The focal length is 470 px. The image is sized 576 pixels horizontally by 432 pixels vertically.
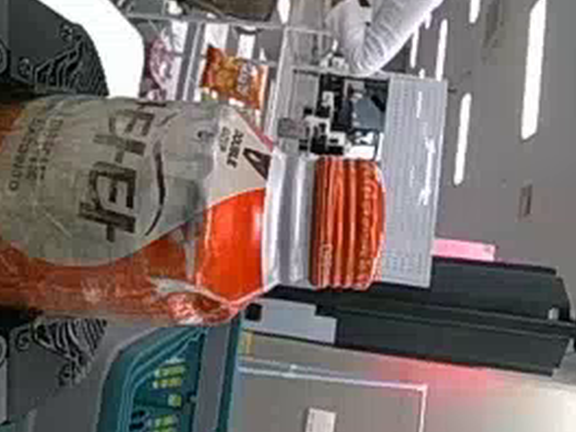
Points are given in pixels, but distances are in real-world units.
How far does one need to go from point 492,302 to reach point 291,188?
1.503 m

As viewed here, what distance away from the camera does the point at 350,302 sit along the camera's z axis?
1.475m

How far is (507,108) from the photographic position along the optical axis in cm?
493.8

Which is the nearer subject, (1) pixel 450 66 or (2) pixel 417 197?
(2) pixel 417 197

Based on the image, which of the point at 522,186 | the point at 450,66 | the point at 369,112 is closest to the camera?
the point at 522,186

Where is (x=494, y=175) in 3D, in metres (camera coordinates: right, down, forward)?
(2.167, -0.428, 4.979)

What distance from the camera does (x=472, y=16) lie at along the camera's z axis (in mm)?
6879

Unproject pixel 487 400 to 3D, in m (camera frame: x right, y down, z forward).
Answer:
(0.885, 0.818, 2.120)

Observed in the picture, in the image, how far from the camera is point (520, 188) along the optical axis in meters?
4.240

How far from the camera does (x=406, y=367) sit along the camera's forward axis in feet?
7.146

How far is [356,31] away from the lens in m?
1.227

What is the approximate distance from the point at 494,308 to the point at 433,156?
516mm

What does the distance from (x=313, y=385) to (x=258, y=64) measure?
1.455m

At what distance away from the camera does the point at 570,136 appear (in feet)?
11.482

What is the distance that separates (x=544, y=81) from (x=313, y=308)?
3.223 metres

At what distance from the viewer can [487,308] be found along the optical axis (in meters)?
1.452

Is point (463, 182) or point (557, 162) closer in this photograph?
point (557, 162)
